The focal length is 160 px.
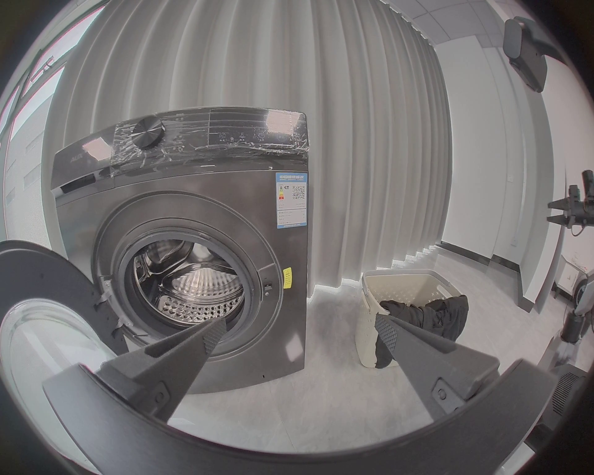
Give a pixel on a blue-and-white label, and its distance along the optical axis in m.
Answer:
(290, 199), 0.312 m

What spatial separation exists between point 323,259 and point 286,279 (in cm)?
68.6

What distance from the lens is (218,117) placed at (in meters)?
0.219

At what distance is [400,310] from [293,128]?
1.695 feet

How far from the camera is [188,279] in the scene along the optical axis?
1.780 ft

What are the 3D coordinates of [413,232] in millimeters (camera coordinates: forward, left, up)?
(1330, -1118, 53)

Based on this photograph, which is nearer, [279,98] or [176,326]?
[176,326]

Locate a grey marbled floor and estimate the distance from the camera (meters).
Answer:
(334, 383), 0.476 meters

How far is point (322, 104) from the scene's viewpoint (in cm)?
68.4

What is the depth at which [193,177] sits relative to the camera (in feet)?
0.764

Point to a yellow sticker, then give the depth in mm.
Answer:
[286, 277], 362 mm

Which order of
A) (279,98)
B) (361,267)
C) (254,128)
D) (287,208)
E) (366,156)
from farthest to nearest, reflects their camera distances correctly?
1. (361,267)
2. (366,156)
3. (279,98)
4. (287,208)
5. (254,128)

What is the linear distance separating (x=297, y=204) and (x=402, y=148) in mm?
1134

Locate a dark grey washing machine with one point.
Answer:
(204, 247)

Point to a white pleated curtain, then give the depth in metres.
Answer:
(371,155), 0.834 metres

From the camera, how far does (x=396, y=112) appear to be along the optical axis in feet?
2.727

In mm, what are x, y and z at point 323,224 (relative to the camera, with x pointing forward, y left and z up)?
(944, -158, 80)

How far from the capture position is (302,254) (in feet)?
1.180

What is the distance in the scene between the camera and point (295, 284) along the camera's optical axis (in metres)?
0.378

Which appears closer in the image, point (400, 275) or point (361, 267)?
point (400, 275)

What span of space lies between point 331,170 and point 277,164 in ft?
2.109

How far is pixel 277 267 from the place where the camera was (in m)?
0.350
